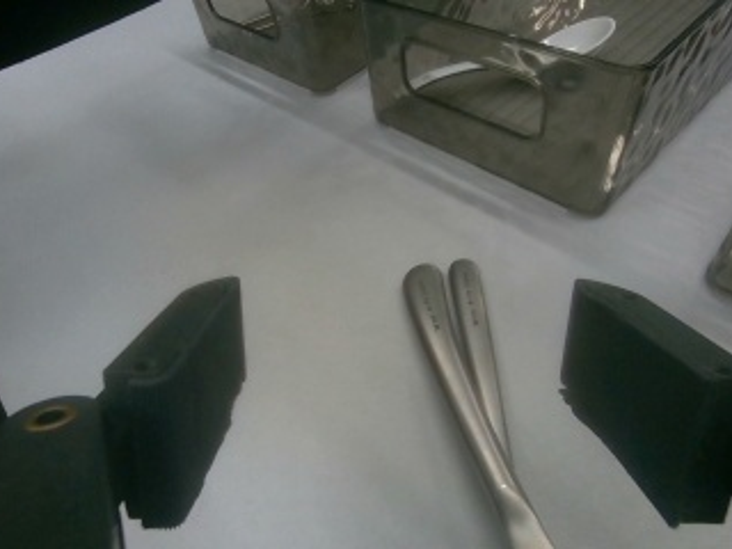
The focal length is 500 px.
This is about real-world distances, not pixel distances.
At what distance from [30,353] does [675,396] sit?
0.832 ft

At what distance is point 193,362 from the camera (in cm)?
7.4

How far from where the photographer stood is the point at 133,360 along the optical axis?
0.069 meters

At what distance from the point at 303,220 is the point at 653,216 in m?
0.170

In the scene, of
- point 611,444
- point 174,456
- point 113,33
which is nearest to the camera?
point 174,456

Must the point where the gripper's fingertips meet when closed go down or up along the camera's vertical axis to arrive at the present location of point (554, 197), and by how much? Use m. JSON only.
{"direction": "up", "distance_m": 0.044}

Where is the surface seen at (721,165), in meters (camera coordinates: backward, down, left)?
(-0.250, -0.054, -0.178)

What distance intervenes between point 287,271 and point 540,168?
0.130m

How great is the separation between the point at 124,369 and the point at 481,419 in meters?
0.136

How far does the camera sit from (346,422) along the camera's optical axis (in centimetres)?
18.8

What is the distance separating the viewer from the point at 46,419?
6.4cm

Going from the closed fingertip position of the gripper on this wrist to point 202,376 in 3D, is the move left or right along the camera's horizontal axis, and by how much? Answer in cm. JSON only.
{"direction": "left", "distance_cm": 3.3}

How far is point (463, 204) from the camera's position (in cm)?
25.5

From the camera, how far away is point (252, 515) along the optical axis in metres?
0.170

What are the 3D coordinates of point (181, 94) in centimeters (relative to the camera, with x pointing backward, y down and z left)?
(-36.3, -13.2, 13.6)

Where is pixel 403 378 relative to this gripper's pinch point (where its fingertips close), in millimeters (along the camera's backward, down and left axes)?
(-84, 34, -8)

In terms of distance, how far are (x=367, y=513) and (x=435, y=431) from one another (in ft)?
0.122

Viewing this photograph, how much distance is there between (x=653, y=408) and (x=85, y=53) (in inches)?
19.76

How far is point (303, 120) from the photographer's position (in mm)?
322

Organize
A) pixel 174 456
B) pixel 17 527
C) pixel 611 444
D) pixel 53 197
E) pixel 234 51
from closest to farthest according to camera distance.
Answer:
pixel 17 527
pixel 174 456
pixel 611 444
pixel 53 197
pixel 234 51

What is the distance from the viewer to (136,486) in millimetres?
68

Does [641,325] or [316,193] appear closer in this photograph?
[641,325]

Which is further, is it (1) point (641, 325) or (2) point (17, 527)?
(1) point (641, 325)

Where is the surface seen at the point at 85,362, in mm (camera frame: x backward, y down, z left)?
(-220, 40, 126)

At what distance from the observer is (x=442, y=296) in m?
0.215

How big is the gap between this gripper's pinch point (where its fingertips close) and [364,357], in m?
0.096

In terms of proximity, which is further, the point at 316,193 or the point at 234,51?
the point at 234,51
